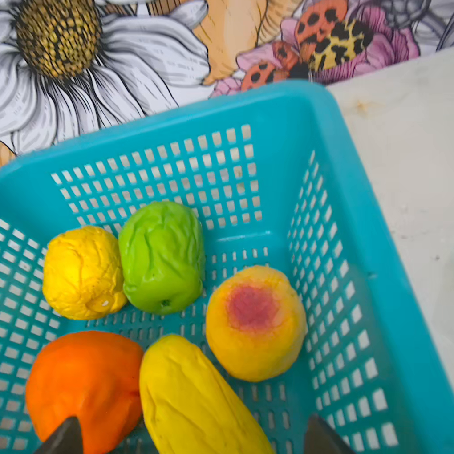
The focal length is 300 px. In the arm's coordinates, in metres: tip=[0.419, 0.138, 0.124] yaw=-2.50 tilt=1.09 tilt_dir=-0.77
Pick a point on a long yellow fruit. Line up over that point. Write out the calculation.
Long yellow fruit: at (208, 418)
Where the gripper would land: (231, 449)
Gap right in the image ≈ -0.011 m
Gap up in the image ≈ 0.014 m
Image right, in the arm's axes = (cos(yaw), sin(yaw)) = (cos(-2.50), sin(-2.50)) = (-0.801, -0.598)
Image up, in the arm's axes = (-sin(yaw), cos(yaw)) = (0.598, -0.801)
Move = gap right × image right + gap up × image up = -0.011 × (-0.801, -0.598) + 0.014 × (0.598, -0.801) = (0.017, -0.005) m
Target = tip + move = (0.419, 0.138) + (0.017, -0.005) = (0.436, 0.133) m
Length of the move = √(0.017² + (-0.005)²) = 0.018 m
Already lined up (within 0.02 m)? 0.018 < 0.02, so yes
